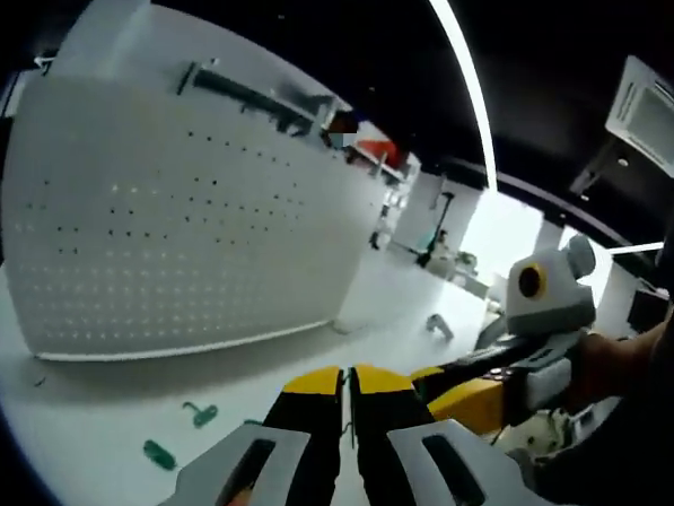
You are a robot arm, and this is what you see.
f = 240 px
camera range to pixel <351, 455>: 10.0 inches
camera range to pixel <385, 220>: 187.5 inches
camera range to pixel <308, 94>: 107.8 inches
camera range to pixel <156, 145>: 7.5 inches
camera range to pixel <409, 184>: 195.0 inches
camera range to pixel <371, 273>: 48.5 inches
